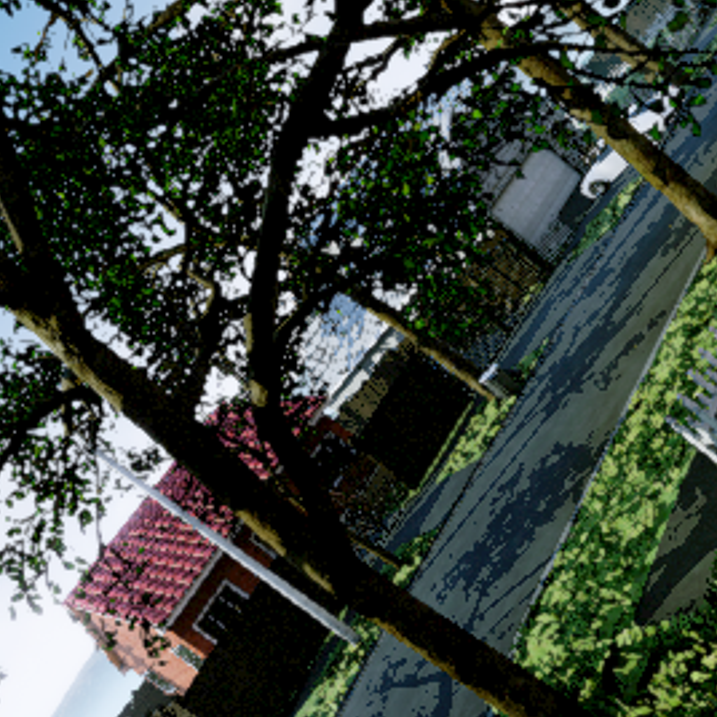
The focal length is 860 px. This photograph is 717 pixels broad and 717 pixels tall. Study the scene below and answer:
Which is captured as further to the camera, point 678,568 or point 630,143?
point 630,143

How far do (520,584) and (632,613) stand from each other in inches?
154

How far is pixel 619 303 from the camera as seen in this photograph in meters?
20.7

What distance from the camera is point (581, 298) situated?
81.7 ft

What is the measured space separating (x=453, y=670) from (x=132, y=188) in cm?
773

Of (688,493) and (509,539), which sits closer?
(688,493)

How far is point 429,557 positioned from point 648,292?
7.60 meters

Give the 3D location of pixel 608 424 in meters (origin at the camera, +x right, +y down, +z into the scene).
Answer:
(4.44, 1.27, 15.42)

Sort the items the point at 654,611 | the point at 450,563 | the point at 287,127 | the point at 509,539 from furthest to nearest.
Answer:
1. the point at 450,563
2. the point at 509,539
3. the point at 654,611
4. the point at 287,127

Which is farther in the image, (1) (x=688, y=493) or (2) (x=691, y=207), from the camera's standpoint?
(2) (x=691, y=207)

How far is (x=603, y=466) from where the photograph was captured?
45.9ft

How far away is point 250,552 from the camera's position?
28.6 meters

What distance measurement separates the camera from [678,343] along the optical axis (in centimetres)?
1490

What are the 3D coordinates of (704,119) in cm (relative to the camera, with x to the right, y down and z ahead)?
(1009, -672, 2695)

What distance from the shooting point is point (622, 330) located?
1887 cm

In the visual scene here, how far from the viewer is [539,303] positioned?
29697 millimetres

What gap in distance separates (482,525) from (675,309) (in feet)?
18.4

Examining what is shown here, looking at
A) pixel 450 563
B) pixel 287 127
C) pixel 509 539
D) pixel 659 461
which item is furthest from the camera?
pixel 450 563

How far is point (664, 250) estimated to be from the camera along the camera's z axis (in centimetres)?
2043

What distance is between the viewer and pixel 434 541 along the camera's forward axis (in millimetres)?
20414

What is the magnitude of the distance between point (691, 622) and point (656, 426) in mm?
4738

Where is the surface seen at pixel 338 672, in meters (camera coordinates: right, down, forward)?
(-0.47, 7.44, 19.21)

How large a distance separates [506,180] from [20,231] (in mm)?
29813
